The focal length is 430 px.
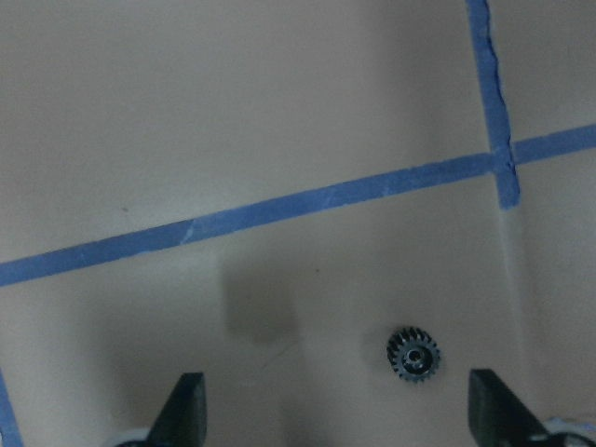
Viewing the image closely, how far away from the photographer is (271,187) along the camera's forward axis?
18.5 centimetres

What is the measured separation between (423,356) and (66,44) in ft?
0.66

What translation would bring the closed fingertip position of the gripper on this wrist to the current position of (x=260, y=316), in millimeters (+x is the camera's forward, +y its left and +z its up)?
(31, 30, 17)

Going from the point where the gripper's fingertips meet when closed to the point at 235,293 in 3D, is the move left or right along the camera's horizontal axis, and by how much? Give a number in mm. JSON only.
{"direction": "left", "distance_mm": 41}

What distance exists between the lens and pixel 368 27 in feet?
0.59

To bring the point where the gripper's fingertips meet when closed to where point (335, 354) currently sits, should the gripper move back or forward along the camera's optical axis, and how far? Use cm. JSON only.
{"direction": "forward", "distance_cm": 3.3}

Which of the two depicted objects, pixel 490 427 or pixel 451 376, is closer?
pixel 490 427

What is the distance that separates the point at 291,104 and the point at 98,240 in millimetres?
102

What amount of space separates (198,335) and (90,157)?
0.09 metres

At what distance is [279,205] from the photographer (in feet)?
0.61

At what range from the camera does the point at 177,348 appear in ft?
0.63

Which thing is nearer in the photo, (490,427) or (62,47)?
(490,427)

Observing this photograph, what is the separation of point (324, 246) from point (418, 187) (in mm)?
48

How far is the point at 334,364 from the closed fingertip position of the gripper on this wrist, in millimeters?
34

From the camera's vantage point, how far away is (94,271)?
18.9cm

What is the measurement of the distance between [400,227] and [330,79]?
70 millimetres

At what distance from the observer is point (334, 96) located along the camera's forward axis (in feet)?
0.59

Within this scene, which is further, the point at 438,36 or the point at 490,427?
the point at 438,36

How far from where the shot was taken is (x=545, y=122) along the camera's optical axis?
18.4 cm

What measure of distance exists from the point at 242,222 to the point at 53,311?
93 millimetres

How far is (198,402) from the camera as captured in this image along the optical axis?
0.14m

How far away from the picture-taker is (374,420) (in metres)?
0.20

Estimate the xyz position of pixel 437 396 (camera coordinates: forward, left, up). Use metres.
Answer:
(0.196, -0.062, -0.078)

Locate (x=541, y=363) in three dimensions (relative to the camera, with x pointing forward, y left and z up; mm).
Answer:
(195, -109, -63)

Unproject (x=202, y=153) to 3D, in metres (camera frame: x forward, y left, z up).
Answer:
(0.184, 0.042, 0.031)
